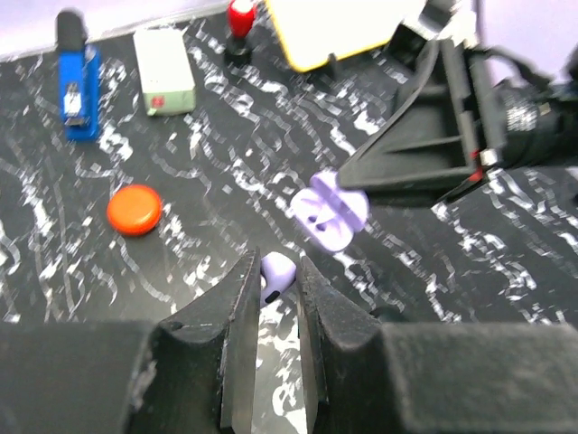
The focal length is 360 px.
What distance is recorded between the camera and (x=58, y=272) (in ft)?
1.037

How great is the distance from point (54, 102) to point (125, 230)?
0.201 m

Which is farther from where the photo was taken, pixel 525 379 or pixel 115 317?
pixel 115 317

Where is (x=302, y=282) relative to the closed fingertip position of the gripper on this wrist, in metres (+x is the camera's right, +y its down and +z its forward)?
(0.008, 0.001, -0.039)

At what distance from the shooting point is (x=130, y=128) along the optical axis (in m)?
0.409

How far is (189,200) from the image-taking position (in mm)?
377

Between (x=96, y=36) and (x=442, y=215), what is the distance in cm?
51.3

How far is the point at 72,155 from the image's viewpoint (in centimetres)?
37.7

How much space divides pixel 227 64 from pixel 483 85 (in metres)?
0.363

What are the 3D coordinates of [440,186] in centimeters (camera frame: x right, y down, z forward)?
(10.0, -2.1, 22.4)

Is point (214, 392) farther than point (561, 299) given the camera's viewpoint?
No

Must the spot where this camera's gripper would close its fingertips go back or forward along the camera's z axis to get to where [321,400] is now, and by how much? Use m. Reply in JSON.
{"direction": "back", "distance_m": 0.089}

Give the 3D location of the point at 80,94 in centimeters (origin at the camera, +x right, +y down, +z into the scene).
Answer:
(-21.3, -13.2, 37.0)

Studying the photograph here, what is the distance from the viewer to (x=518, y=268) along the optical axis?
1.356ft

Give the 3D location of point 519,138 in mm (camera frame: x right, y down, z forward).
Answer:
(159, -54, 235)

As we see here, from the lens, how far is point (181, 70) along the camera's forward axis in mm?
417

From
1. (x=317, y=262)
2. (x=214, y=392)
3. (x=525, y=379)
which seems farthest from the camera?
(x=317, y=262)

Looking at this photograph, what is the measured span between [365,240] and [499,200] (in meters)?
0.211

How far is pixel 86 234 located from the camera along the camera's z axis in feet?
1.109

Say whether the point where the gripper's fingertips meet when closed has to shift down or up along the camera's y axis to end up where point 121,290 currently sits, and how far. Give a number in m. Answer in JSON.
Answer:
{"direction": "down", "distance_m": 0.046}

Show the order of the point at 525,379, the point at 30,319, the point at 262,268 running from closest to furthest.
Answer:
the point at 525,379 < the point at 262,268 < the point at 30,319

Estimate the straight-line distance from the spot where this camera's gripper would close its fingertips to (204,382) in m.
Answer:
0.099

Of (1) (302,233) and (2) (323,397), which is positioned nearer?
(2) (323,397)

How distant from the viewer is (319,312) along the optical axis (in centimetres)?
8.6

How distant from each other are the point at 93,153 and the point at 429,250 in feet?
1.277

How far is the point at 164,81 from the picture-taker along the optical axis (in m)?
0.403

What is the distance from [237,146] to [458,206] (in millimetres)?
284
